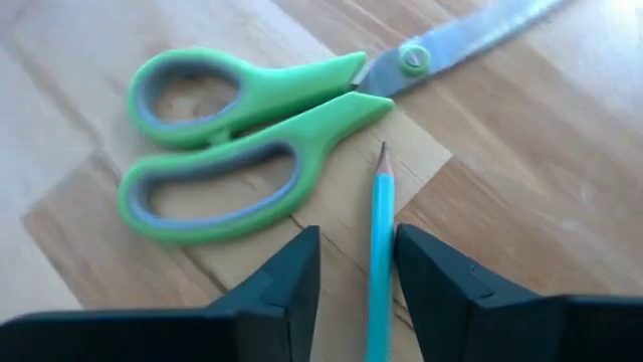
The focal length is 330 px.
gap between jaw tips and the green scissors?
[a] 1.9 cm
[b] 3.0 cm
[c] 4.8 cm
c
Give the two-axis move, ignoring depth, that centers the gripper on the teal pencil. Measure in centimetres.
Right by 0.5 cm; down by 0.5 cm
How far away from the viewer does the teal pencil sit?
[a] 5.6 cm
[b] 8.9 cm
b
